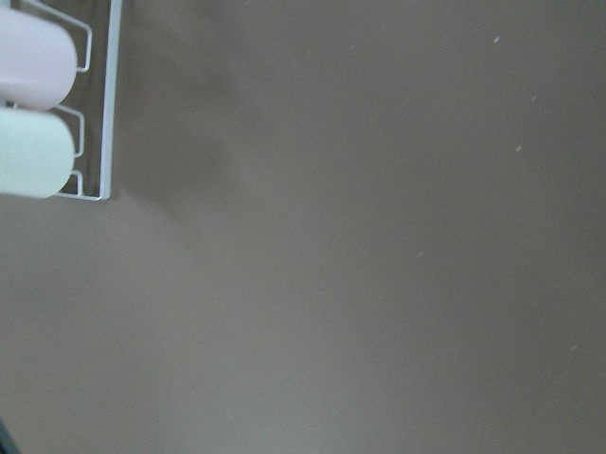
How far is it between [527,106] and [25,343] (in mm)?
570

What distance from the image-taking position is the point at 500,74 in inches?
15.11

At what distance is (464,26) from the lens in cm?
38.5

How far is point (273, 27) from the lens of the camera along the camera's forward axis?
41.3 centimetres

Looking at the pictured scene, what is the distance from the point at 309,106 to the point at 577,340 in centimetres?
32.4

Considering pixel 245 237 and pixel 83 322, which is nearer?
pixel 245 237

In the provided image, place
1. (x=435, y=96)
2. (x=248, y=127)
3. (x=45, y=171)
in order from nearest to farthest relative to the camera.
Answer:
(x=45, y=171)
(x=435, y=96)
(x=248, y=127)

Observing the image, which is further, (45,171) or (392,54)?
(392,54)

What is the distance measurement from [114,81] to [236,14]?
0.459 ft

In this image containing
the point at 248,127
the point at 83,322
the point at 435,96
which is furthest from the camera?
the point at 83,322

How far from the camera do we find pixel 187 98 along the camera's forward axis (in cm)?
43.3

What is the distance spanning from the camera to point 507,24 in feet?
1.243

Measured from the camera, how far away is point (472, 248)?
40.2cm

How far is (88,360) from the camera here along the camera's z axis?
1.577ft

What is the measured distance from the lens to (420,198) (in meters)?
0.405

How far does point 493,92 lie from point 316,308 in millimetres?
255

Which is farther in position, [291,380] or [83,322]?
[83,322]

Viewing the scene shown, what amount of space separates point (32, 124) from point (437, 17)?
349mm

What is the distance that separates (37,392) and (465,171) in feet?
1.689

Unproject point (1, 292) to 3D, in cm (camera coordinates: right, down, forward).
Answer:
(-33.8, 7.1, 49.1)

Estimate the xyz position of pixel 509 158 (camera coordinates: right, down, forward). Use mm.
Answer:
(182, -63, 389)

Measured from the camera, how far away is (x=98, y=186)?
45.4cm

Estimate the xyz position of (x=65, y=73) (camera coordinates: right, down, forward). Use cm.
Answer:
(-19.7, -13.0, 36.4)
